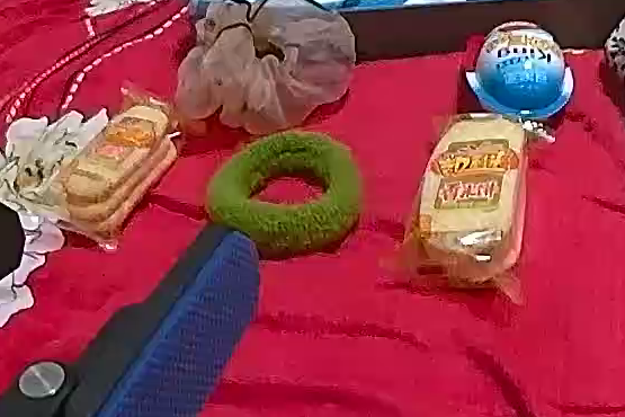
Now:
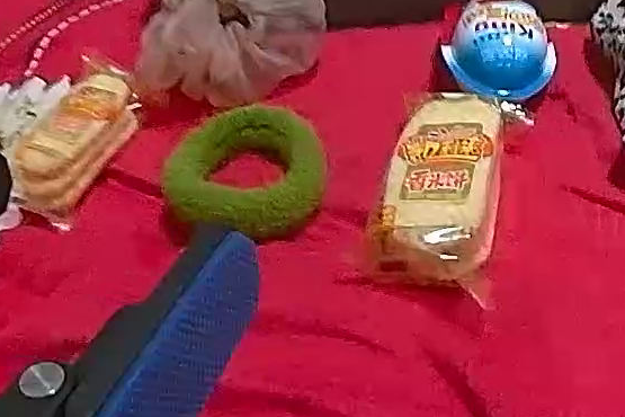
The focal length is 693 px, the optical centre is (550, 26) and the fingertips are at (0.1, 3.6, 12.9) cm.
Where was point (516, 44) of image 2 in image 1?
[536, 68]
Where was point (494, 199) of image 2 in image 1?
[521, 208]
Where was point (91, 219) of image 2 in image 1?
[135, 239]
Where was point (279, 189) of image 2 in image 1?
[320, 205]
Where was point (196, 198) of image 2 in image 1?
[240, 216]
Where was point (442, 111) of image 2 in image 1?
[470, 129]
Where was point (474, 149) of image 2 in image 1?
[502, 162]
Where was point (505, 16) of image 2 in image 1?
[524, 42]
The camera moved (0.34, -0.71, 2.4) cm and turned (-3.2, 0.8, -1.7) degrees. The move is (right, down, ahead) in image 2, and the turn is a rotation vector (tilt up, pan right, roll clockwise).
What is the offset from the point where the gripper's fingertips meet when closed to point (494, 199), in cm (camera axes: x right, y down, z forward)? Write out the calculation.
Same point in image 1: (521, 208)
Lens distortion: small
With the camera's turn undone = (521, 208) rotated by (3.2, -0.8, 1.7) degrees = (507, 166)
Shift in y = 166 - 199 = -33 px
Pixels from centre = 166 - 26 = 140 px
Depth = (focal length * move down - pixels from centre * move ahead) / shift = (693 * (-0.71) - 140 * 2.4) / (-33) = (-492.03 - 336) / (-33) = -828.03 / (-33) = 25.1 cm
Right of the camera: about -2.1 cm
Down from the camera: about 6.4 cm
Offset = (right, down, depth) - fingertips = (-2.1, 6.4, 25.1) - (0.1, 3.6, 12.9) = (-2.2, 2.8, 12.2) cm
Between the fingers? no
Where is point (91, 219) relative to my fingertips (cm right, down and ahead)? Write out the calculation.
Same point in image 1: (135, 239)
Lens distortion: too large to triangulate
Depth by eye: about 25.8 cm
Right of the camera: about -21.1 cm
Down from the camera: about 8.8 cm
Offset = (right, down, depth) - fingertips = (-21.1, 8.8, 25.8) - (0.1, 3.6, 12.9) = (-21.2, 5.2, 12.9) cm
Between the fingers? no
